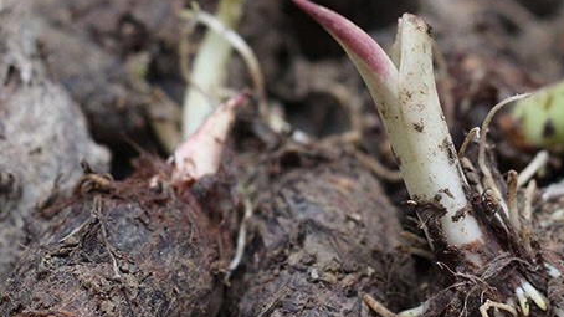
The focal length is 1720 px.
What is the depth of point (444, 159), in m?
0.351
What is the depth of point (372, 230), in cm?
37.5
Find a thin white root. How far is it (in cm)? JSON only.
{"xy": [241, 238], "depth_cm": 37.6}
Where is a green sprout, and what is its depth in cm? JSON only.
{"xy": [216, 51], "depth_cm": 41.9}
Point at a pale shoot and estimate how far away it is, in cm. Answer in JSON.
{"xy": [413, 122], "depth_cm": 34.7}
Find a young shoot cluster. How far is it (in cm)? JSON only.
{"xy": [447, 174], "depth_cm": 35.1}
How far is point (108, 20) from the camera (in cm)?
44.1
